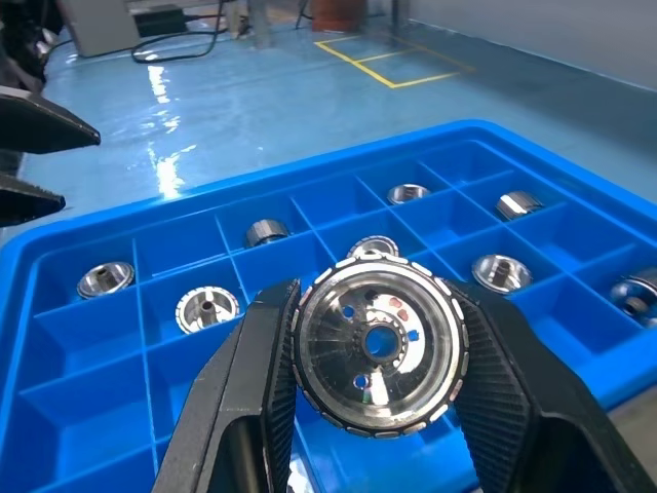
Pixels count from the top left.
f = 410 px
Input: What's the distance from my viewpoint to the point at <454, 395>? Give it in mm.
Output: 77 millimetres
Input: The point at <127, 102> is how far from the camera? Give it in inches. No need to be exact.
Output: 24 inches
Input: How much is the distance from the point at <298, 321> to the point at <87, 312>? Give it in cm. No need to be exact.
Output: 20 centimetres
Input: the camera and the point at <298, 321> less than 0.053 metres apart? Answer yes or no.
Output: No
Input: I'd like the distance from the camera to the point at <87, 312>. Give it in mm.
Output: 234 millimetres
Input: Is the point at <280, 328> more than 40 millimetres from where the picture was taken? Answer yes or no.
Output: Yes
